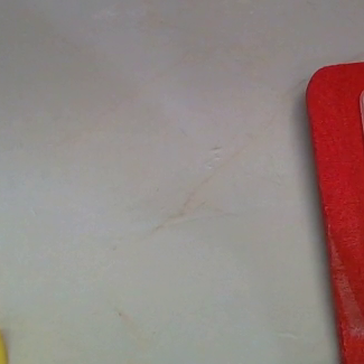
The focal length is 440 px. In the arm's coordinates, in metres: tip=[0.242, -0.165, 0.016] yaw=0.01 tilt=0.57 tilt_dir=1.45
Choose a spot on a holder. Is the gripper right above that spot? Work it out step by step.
Holder: at (335, 246)
Spot straight below the gripper: (220, 337)
Gap right in the picture: about 0.026 m
Gap up in the picture: about 0.020 m
Picture right, in the arm's axes = (cos(yaw), sin(yaw)) = (cos(0.01), sin(0.01)) = (1.000, 0.010)
Picture up, in the arm's axes = (-sin(yaw), cos(yaw)) = (-0.010, 1.000)
Move = gap right * picture right + gap up * picture up = 0.026 * (1.000, 0.010) + 0.020 * (-0.010, 1.000) = (0.026, 0.020) m
Target = tip + move = (0.242, -0.165) + (0.026, 0.020) = (0.268, -0.145) m
Length of the move = sqrt(0.026^2 + 0.020^2) = 0.033 m
Lined up (within 0.02 m)? 0.033 >= 0.02, so no
